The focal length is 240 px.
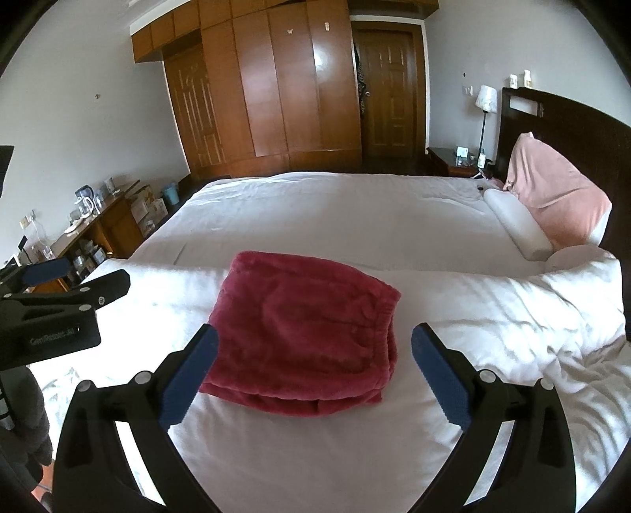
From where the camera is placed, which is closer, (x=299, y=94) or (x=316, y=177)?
(x=316, y=177)

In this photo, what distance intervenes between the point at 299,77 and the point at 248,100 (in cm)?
62.0

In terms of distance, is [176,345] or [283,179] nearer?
[176,345]

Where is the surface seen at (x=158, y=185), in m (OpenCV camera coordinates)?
(-1.946, -0.938, 2.508)

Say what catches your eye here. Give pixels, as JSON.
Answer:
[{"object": "bunched white duvet", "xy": [552, 316]}, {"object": "pants", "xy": [303, 336]}]

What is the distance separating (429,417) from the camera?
29.4cm

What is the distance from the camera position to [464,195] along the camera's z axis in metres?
1.039

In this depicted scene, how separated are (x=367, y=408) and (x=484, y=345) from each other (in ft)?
0.833

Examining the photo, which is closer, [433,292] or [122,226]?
[433,292]

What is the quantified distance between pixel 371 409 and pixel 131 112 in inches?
128.00

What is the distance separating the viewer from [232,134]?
2.513 m

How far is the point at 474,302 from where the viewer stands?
428 mm

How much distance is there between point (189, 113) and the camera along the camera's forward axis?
244.2cm

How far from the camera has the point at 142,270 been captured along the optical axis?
612 millimetres

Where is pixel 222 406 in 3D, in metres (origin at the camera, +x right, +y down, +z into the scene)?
(-0.158, 0.257, 0.349)

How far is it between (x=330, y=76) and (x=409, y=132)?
1293 millimetres

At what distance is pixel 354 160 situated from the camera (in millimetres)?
2513

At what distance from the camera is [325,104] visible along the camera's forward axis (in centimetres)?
211.4
